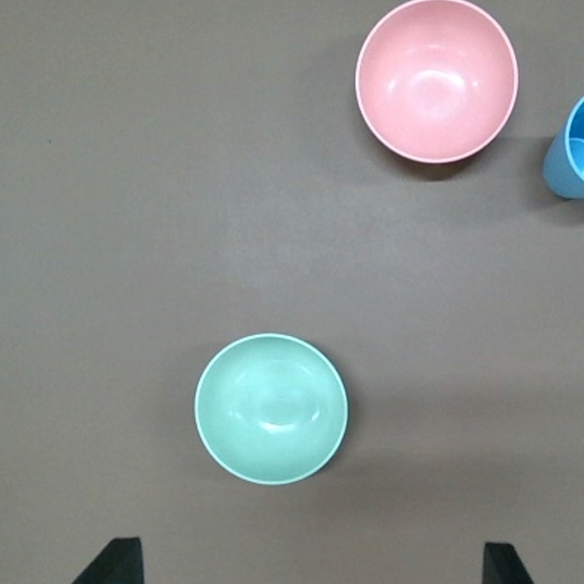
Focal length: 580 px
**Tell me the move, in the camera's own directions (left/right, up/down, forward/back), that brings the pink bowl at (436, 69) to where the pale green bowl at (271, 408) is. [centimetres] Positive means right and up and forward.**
(-15.4, -30.7, +4.3)

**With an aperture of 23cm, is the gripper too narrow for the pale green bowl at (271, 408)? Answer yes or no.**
no

